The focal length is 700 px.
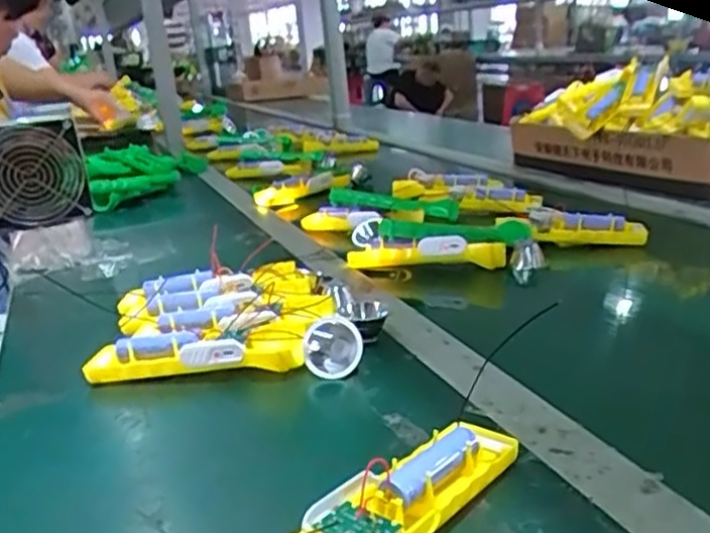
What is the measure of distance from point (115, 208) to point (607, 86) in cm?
77.4

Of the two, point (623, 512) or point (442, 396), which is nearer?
point (623, 512)

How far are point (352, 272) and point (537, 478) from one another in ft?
1.231

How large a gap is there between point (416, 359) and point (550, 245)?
0.306m

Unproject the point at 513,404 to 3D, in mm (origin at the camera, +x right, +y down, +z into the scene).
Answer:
(102, 88, 445)

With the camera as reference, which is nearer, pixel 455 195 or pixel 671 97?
pixel 455 195

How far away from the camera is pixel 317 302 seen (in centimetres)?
58.9

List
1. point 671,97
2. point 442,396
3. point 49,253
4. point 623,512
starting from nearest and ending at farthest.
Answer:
point 623,512
point 442,396
point 49,253
point 671,97

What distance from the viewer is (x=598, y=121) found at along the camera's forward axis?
3.132 feet

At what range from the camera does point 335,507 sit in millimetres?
334

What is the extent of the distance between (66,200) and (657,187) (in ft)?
2.480

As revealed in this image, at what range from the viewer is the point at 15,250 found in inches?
32.77

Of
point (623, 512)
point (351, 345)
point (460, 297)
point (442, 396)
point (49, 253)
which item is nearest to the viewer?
point (623, 512)

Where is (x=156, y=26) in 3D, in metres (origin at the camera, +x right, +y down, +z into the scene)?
(-0.435, -0.528, 1.579)

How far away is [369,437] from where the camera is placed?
0.455 meters

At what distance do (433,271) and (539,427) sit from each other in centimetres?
30.6

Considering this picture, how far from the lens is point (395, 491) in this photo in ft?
1.086

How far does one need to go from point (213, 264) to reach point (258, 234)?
221 millimetres

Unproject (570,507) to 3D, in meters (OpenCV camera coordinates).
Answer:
(0.110, 0.123, 0.353)

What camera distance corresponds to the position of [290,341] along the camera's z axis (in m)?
0.527

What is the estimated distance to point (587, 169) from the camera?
1.030 meters

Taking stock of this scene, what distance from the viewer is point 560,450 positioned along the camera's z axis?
1.305 ft

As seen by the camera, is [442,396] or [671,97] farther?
[671,97]
